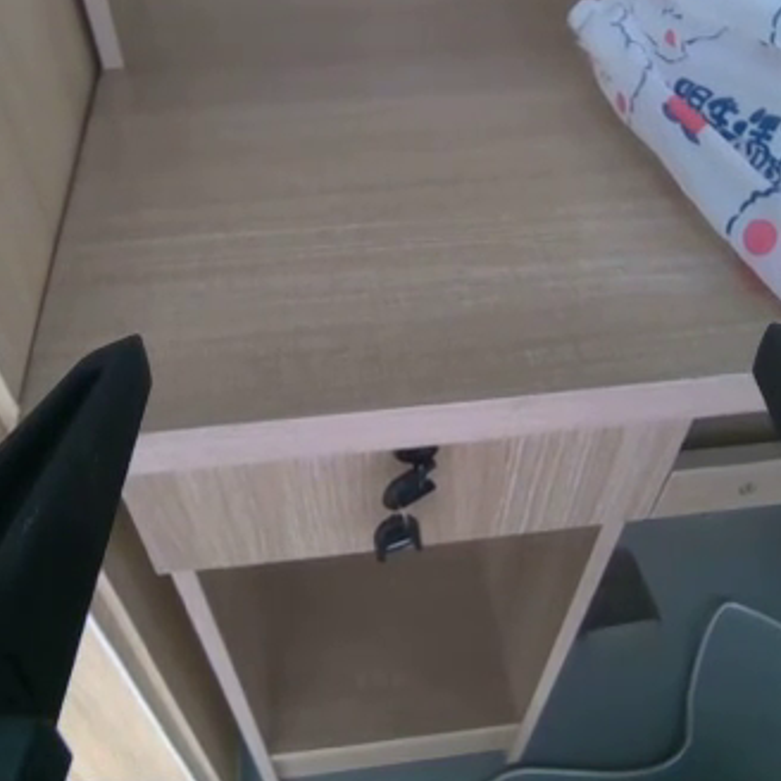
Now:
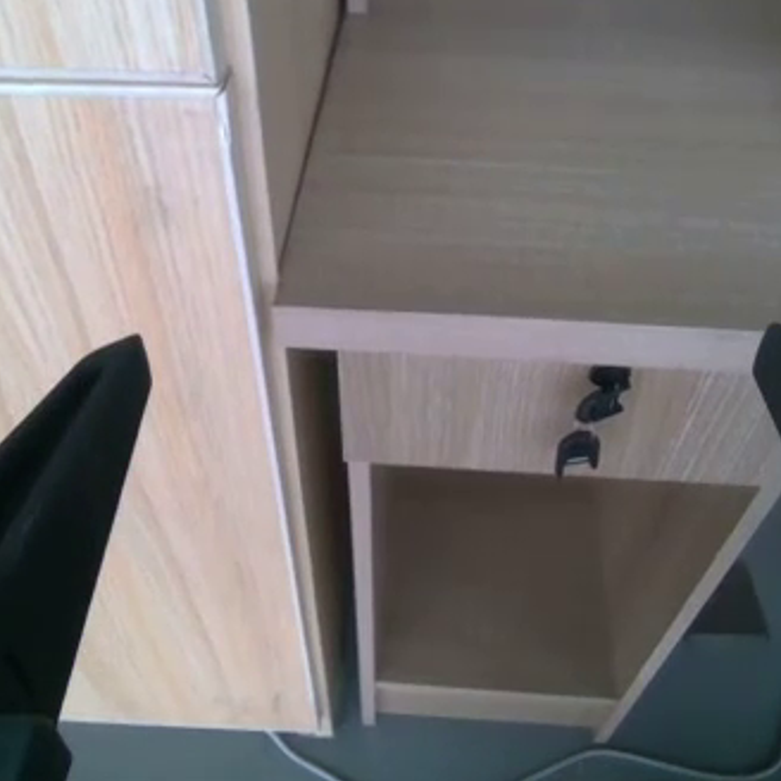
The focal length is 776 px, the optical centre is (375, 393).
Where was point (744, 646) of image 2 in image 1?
[636, 634]
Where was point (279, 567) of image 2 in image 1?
[121, 686]
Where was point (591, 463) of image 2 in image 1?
[414, 543]
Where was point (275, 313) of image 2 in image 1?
hidden
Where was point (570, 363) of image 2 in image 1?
[368, 451]
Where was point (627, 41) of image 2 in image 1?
[405, 70]
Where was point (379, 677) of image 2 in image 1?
[273, 751]
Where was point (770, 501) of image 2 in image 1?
[614, 534]
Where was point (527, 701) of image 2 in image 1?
[429, 743]
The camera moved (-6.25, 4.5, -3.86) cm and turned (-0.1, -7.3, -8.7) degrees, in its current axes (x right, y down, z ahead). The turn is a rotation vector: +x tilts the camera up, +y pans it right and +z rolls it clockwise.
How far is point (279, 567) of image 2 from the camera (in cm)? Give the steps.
Same point in image 1: (121, 686)
Lens distortion: small
Without the rotation = (121, 686) rotated by (0.1, 7.3, 8.7) degrees = (187, 641)
Shift in x = 187 - 279 = -92 px
Pixels from centre = 187 - 375 = -188 px
Depth = (focal length · move right - pixels from centre · move ahead) / shift = (776 · (-6.25) - (-188) · (-3.86)) / (-92) = (-4850 - 725.68) / (-92) = -5575.68 / (-92) = 60.6 cm
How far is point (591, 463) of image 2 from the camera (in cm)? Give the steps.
Same point in image 1: (414, 543)
Lens distortion: small
Without the rotation = (414, 543) rotated by (0.1, 7.3, 8.7) degrees = (490, 555)
Shift in x = 490 - 591 = -101 px
Pixels from centre = 490 - 375 = 115 px
Depth = (focal length · move right - pixels from centre · move ahead) / shift = (776 · (-6.25) - 115 · (-3.86)) / (-101) = (-4850 - (-443.9)) / (-101) = -4406.1 / (-101) = 43.6 cm
